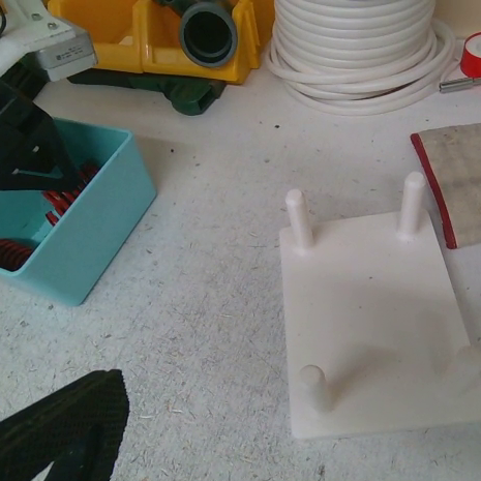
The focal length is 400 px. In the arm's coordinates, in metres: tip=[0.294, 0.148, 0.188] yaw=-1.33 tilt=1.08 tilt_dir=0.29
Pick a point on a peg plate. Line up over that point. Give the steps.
Peg plate: at (372, 311)
Spot straight below the gripper: (332, 470)
Error right in the image ≈ 0.033 m
Error up in the image ≈ 0.095 m
Image right, in the arm's axes = (cos(yaw), sin(yaw)) = (cos(-1.33), sin(-1.33)) = (0.238, -0.971)
Image up, in the arm's axes = (-sin(yaw), cos(yaw)) = (0.971, 0.238)
Move = error right × image right + error up × image up = 0.033 × (0.238, -0.971) + 0.095 × (0.971, 0.238) = (0.100, -0.009) m
New position = tip + move = (0.294, 0.148) + (0.100, -0.009) = (0.394, 0.139) m
Distance to move = √(0.100² + (-0.009)²) = 0.100 m
Lined up to begin with (within 0.02 m)? 0.100 ≥ 0.02, so no
